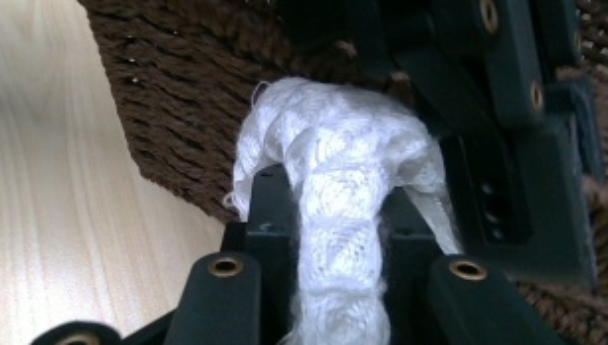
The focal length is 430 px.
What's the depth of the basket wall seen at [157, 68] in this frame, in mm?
Roughly 141 millimetres.

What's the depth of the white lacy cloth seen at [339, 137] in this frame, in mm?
Roughly 81 millimetres.

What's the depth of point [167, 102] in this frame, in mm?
Roughly 152 millimetres.

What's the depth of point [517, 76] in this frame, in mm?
Roughly 77 millimetres.

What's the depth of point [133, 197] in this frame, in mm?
Roughly 203 millimetres.

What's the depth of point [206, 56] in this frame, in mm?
Roughly 127 millimetres.

